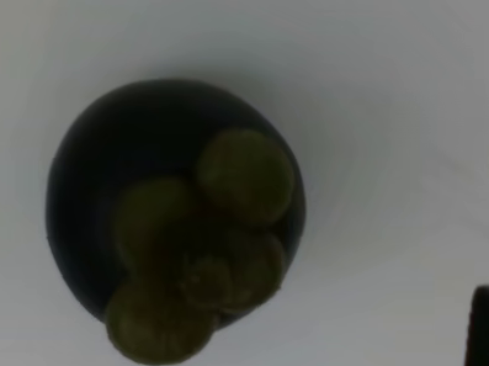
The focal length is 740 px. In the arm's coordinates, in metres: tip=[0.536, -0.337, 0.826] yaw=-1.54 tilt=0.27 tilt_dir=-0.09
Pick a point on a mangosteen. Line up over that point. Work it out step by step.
Mangosteen: at (171, 213)
Spot straight below the gripper: (174, 269)
Gap right in the picture ≈ 0.000 m
Gap up in the picture ≈ 0.010 m
Picture right, in the arm's axes = (cos(yaw), sin(yaw)) = (cos(-1.54), sin(-1.54)) = (0.031, -1.000)
Picture up, in the arm's axes = (-sin(yaw), cos(yaw)) = (1.000, 0.031)
Move = gap right × picture right + gap up × picture up = 0.000 × (0.031, -1.000) + 0.010 × (1.000, 0.031) = (0.010, 0.000) m
Goal = tip + move = (0.536, -0.337) + (0.010, 0.000) = (0.546, -0.337) m
Distance to move = √(0.010² + 0.000²) = 0.010 m
Lined up before the move (within 0.02 m)? 0.010 < 0.02, so yes
